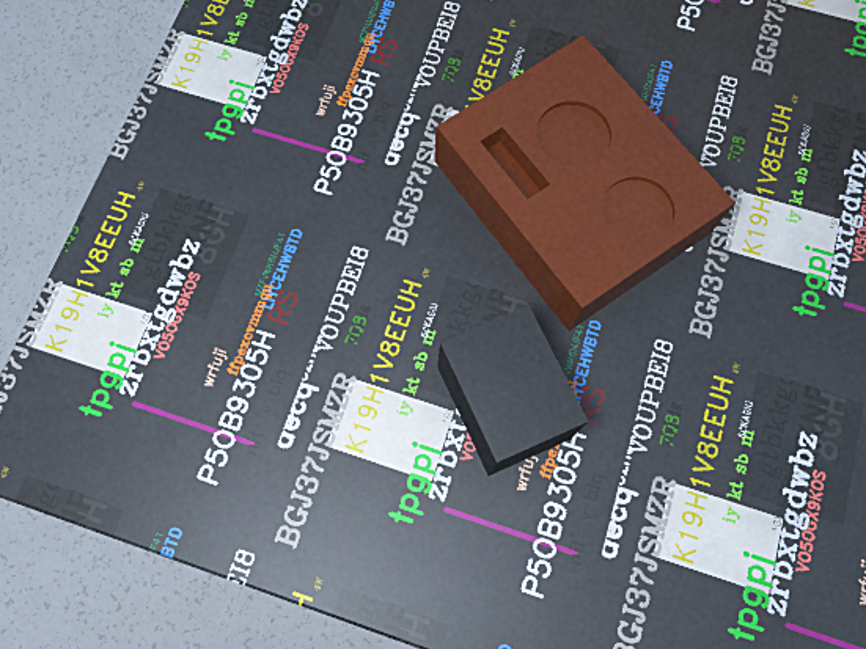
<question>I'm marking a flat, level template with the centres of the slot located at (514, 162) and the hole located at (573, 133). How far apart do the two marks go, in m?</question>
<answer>Roughly 0.044 metres.</answer>
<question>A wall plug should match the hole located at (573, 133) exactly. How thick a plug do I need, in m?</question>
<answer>Roughly 0.048 metres.</answer>
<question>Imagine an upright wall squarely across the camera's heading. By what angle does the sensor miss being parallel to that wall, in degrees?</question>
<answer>Roughly 72 deg.</answer>
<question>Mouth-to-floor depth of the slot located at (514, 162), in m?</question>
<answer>Roughly 0.018 metres.</answer>
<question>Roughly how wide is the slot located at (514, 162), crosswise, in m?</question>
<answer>Roughly 0.018 metres.</answer>
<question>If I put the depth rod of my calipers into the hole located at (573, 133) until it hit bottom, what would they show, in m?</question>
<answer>Roughly 0.005 metres.</answer>
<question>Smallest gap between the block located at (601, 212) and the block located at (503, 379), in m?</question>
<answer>Roughly 0.028 metres.</answer>
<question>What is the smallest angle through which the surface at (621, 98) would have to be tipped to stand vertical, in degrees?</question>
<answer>Roughly 90 deg.</answer>
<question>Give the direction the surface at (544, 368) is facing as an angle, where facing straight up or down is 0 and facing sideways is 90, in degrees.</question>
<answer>Roughly 0 deg.</answer>
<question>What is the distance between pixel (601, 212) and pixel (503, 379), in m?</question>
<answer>Roughly 0.127 metres.</answer>
